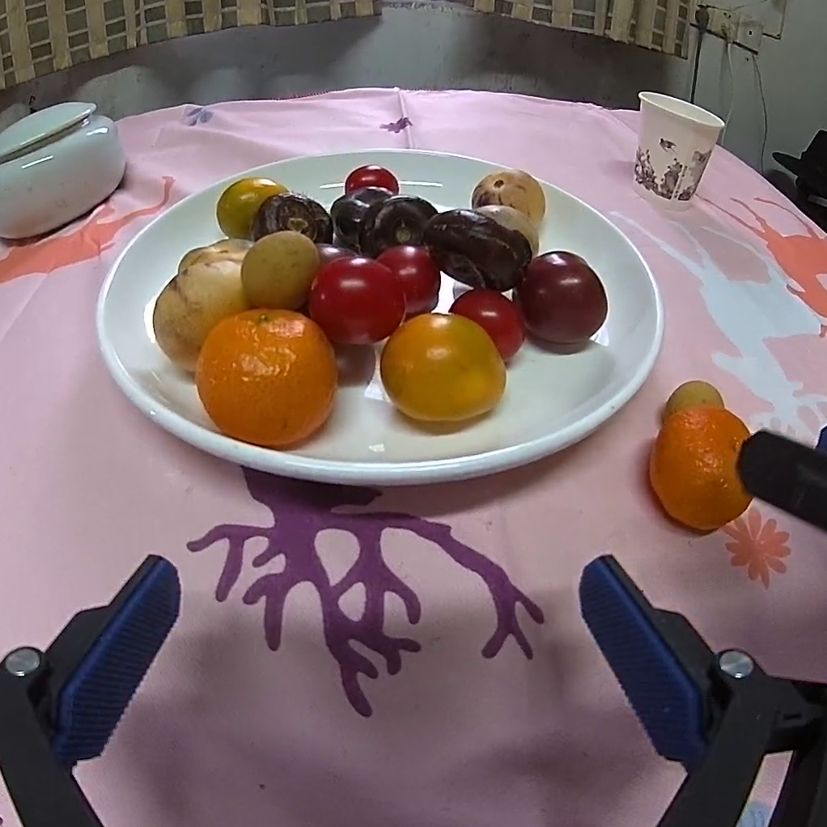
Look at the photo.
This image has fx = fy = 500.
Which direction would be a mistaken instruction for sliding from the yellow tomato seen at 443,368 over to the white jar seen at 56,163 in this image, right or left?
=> right
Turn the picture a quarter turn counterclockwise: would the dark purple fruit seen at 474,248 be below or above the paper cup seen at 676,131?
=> below
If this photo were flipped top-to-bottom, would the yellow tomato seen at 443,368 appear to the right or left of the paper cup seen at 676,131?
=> left
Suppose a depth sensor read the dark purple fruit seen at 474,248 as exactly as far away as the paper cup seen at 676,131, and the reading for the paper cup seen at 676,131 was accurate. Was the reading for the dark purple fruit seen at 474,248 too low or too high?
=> too high
